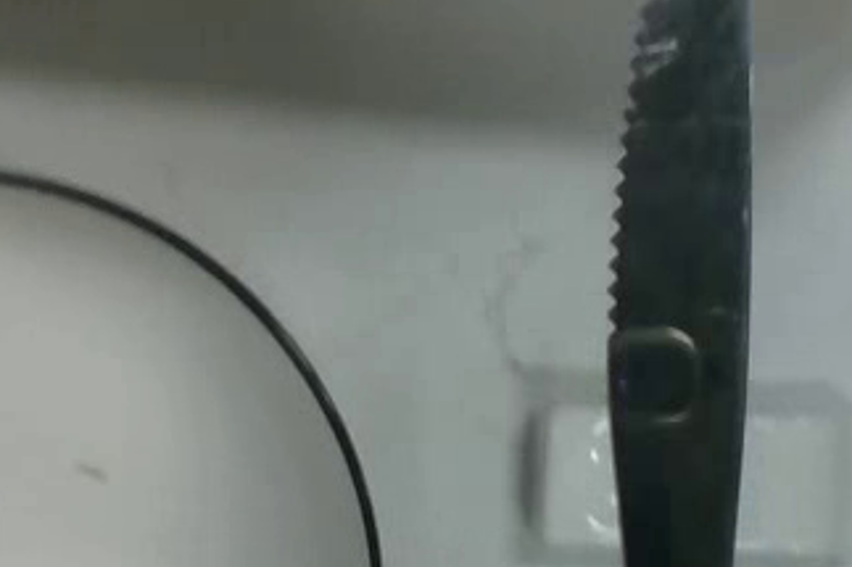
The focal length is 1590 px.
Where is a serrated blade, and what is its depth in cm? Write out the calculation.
Pixel: (684, 217)
Edges: (617, 228), (746, 233)
Span in the image = sqrt((746 - 617)**2 + (233 - 228)**2) = 129 px
Real span ~ 1.4 cm
Distance = focal length * real span / span in the image = 1590 * 1.4 / 129 = 17.3 cm
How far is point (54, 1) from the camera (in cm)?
35.2
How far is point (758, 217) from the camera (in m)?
0.351
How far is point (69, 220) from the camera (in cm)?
34.4
